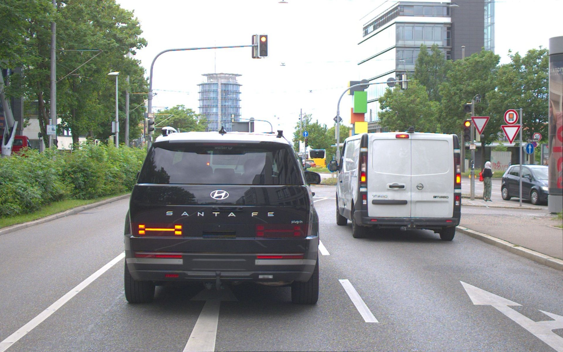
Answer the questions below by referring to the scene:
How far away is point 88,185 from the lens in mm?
30894

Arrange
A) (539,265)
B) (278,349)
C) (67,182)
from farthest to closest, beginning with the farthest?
1. (67,182)
2. (539,265)
3. (278,349)

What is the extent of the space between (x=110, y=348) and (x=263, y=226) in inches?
69.7

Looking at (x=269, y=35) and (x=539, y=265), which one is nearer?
(x=539, y=265)

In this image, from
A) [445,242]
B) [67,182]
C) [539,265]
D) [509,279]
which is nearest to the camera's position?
[509,279]

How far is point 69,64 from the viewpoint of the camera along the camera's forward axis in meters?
57.3

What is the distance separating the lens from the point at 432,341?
826 centimetres

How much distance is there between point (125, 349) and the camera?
7.75m

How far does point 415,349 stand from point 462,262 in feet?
22.4

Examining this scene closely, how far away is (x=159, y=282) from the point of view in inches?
345

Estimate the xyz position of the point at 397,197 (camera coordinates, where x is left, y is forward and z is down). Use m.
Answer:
(-2.03, 17.33, 0.43)

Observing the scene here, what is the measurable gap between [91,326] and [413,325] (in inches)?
113

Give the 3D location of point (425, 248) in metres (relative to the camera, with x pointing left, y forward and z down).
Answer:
(-2.37, 16.41, 1.23)

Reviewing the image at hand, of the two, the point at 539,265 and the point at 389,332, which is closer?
the point at 389,332

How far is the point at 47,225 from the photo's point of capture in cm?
2254

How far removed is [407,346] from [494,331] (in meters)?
1.11

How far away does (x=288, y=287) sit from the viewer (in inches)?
354

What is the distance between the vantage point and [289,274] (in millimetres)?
8825

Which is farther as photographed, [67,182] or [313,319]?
[67,182]

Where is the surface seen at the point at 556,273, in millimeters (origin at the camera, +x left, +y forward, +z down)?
(-3620, 13121, 1316)

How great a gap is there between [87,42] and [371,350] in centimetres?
5031

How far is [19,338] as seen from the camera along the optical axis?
27.2 feet

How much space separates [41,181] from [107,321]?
16291 mm
